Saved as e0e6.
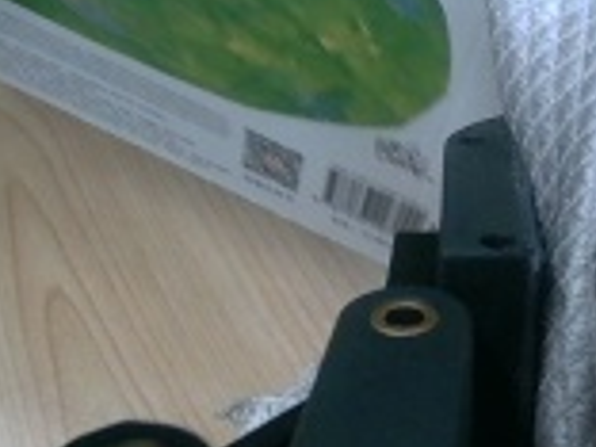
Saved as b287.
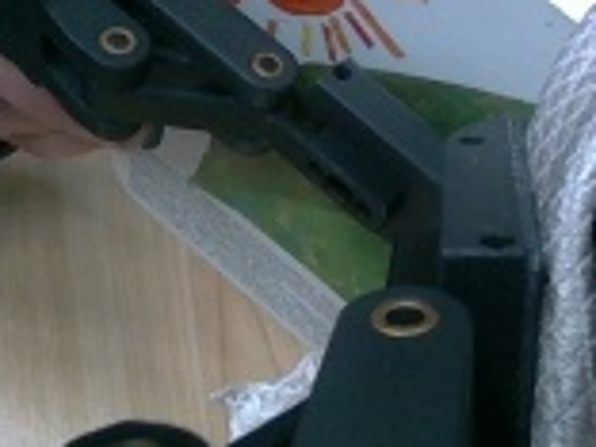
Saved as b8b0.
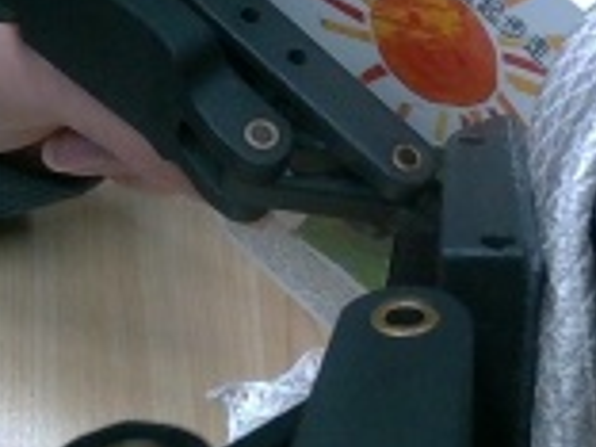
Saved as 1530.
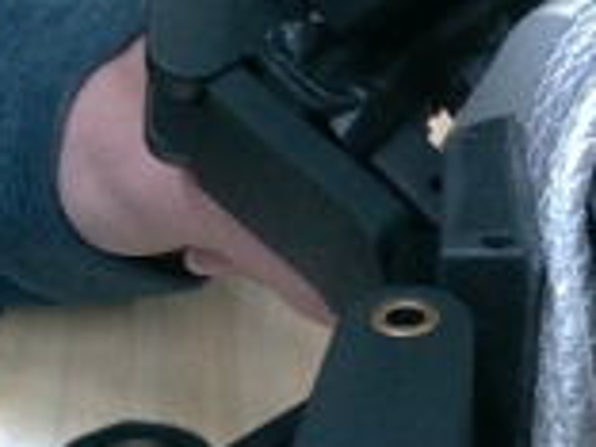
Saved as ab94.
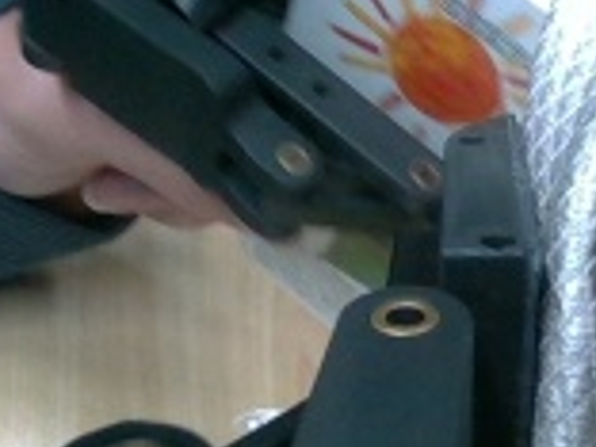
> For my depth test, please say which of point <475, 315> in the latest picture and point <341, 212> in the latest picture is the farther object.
point <341, 212> in the latest picture
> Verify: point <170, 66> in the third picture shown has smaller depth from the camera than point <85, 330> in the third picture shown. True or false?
true
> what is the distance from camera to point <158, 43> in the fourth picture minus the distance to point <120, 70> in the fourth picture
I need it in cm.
-5.7 centimeters
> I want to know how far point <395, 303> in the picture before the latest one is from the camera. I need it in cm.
7.4 centimeters
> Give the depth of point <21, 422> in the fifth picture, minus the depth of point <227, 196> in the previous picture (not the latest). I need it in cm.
14.2 centimeters
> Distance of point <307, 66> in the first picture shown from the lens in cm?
16.3 centimeters
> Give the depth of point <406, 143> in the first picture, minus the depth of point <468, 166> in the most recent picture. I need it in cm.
7.5 centimeters
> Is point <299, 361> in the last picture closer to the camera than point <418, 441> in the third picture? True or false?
false
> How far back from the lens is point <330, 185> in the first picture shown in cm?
18.6 centimeters
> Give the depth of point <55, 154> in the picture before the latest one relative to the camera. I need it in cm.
19.1 centimeters
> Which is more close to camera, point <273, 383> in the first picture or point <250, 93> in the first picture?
point <250, 93> in the first picture
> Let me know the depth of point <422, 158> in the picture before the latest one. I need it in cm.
12.7 centimeters
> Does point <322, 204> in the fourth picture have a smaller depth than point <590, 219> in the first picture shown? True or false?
false
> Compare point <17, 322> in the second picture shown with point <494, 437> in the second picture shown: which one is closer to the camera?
point <494, 437> in the second picture shown
